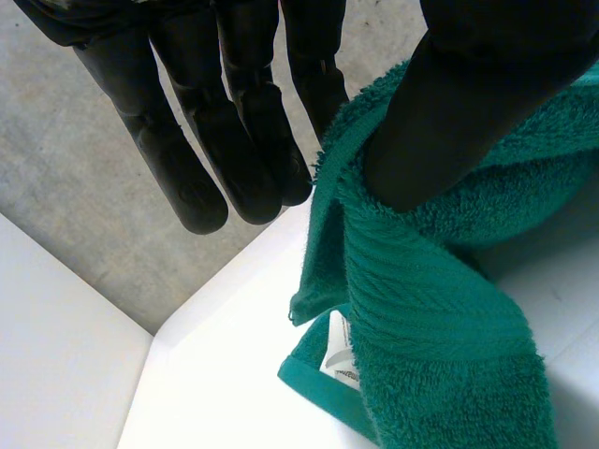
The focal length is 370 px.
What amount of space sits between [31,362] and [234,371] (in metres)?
0.250

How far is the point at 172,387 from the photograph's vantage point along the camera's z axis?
46.3 centimetres

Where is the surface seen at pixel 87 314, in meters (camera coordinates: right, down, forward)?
(-0.336, 0.138, 0.575)

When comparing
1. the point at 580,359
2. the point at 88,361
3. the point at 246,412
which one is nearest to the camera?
the point at 580,359

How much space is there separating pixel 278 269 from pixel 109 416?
11.22 inches

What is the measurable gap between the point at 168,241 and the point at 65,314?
19.1cm

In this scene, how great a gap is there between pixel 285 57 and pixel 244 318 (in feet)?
1.426

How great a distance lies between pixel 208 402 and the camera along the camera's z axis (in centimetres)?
38.8

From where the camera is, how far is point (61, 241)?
0.620 meters

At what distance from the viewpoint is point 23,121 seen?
0.566 meters

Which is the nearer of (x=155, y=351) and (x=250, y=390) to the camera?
(x=250, y=390)

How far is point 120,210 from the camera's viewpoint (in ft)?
2.056

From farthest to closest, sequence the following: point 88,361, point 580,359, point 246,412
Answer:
point 88,361 → point 246,412 → point 580,359

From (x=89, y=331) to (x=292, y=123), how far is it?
1.536ft

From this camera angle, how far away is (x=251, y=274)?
0.571 m

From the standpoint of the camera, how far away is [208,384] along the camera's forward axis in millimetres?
416

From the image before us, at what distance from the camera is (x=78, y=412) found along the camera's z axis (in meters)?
0.433

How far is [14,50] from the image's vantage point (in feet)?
1.779

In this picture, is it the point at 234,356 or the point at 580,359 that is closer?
the point at 580,359

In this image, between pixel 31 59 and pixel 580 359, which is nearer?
pixel 580 359

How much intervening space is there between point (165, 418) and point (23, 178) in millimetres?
447

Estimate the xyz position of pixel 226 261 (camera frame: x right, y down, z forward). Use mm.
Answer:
(-138, 63, 684)

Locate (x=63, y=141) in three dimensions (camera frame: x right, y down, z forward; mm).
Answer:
(-380, -138, 584)
